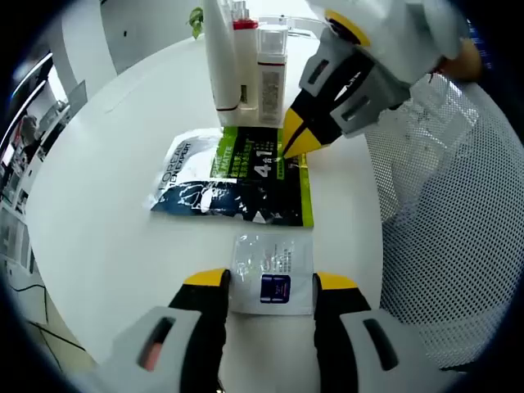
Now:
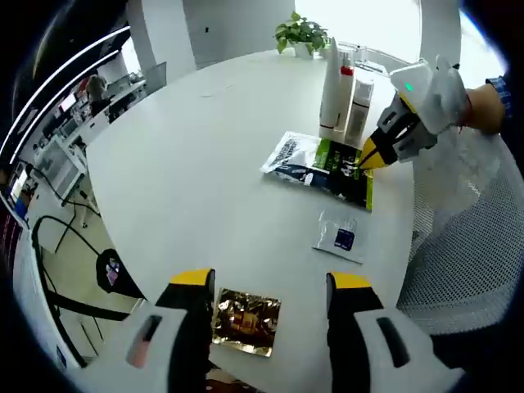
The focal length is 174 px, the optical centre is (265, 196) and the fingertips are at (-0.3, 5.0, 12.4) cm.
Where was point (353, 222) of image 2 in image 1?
[284, 255]
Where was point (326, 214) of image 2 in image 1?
[241, 253]
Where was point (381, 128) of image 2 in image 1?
[308, 90]
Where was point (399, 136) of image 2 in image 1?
[339, 96]
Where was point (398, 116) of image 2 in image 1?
[333, 65]
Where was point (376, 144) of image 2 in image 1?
[302, 117]
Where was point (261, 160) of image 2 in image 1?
[146, 189]
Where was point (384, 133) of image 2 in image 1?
[313, 97]
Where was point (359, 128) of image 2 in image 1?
[275, 98]
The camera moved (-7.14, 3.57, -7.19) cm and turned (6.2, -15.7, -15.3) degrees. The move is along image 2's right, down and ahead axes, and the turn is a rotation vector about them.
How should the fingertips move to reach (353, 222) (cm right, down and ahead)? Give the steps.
Match in image 1: (284, 255)
Lens distortion: small
Without the rotation = (284, 255) rotated by (-6.2, 15.7, 15.3) degrees = (315, 291)
Parallax in y = 291 − 222 = 69 px
Pixels from centre = 291 − 196 = 95 px
Depth = (focal length × move down − pixels from centre × move ahead) / parallax = (174 × 3.57 − 95 × (-7.19)) / 69 = (621.18 − (-683.05)) / 69 = 1304.23 / 69 = 18.9 cm
Right of the camera ≈ 10.7 cm
Down from the camera ≈ 3.1 cm
Offset = (right, down, depth) − fingertips = (10.7, 3.1, 18.9) − (-0.3, 5.0, 12.4) = (11.0, -1.9, 6.5) cm
Between the fingers? no
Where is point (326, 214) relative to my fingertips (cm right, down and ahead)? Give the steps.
Match in image 1: (241, 253)
Lens distortion: small
Without the rotation = (241, 253) rotated by (-6.2, 15.7, 15.3) degrees = (271, 271)
Parallax in y = 271 − 214 = 57 px
Pixels from centre = 271 − 196 = 75 px
Depth = (focal length × move down − pixels from centre × move ahead) / parallax = (174 × 3.57 − 75 × (-7.19)) / 57 = (621.18 − (-539.25)) / 57 = 1160.43 / 57 = 20.4 cm
Right of the camera ≈ 7.5 cm
Down from the camera ≈ 2.2 cm
Offset = (right, down, depth) − fingertips = (7.5, 2.2, 20.4) − (-0.3, 5.0, 12.4) = (7.8, -2.8, 8.0) cm
Between the fingers? no
